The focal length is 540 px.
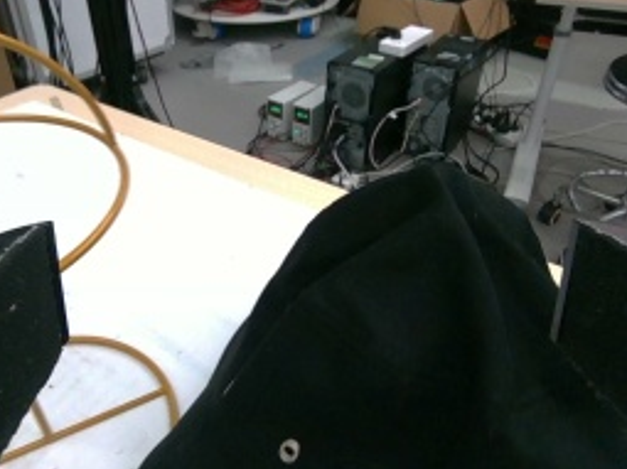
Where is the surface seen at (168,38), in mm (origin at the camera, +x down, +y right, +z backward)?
(-942, -693, -2458)

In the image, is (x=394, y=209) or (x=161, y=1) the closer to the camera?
(x=394, y=209)

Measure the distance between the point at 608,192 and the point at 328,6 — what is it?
1.912 meters

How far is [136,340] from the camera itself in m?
0.378

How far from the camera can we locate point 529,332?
0.707ft

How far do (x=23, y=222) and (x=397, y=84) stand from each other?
1432 millimetres

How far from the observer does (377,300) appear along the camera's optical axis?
8.39 inches

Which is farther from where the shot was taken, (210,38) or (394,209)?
(210,38)

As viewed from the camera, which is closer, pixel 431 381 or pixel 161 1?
pixel 431 381

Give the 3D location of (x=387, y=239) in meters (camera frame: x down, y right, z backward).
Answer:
(0.002, 0.029, -0.220)

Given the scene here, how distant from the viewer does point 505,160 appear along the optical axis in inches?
74.83

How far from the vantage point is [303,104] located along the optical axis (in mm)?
1885

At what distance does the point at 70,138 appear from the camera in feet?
2.022

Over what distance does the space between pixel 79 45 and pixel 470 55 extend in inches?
59.47

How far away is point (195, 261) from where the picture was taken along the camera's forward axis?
1.469 feet

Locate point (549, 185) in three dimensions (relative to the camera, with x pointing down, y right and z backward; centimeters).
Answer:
(-15.8, 74.1, -178.3)

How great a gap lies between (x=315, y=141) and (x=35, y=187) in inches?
57.35

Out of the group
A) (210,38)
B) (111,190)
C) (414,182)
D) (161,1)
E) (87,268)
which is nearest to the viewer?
(414,182)

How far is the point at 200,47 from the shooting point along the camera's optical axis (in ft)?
9.211

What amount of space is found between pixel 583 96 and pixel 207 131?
1595 mm

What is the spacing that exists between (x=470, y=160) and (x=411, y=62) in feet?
1.329

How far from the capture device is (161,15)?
93.33 inches

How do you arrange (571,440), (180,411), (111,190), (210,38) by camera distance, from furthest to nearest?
(210,38) → (111,190) → (180,411) → (571,440)
